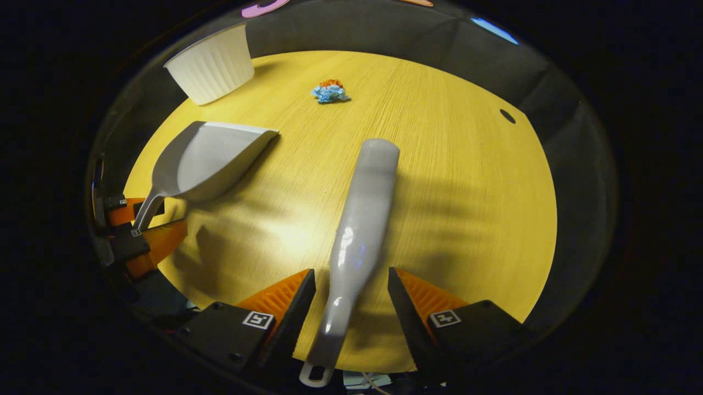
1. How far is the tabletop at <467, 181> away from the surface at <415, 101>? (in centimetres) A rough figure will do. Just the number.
16
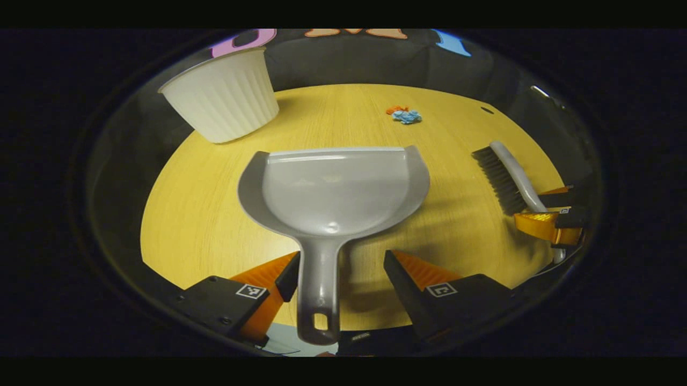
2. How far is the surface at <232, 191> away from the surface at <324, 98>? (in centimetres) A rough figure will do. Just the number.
31
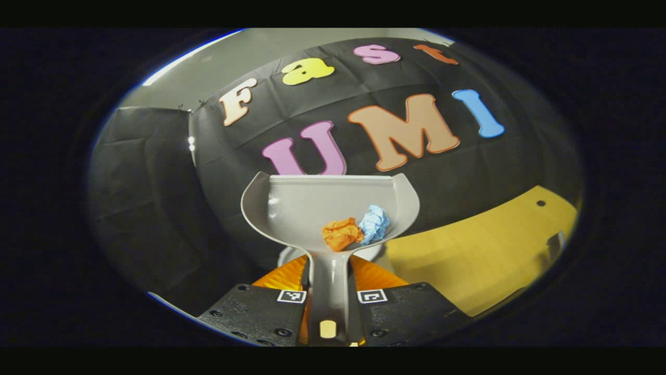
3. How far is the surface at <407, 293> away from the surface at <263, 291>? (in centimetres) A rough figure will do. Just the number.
7
